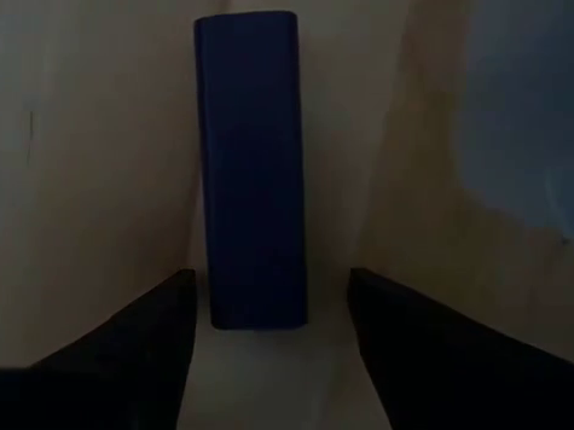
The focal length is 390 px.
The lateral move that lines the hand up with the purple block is 0.7 cm to the left.
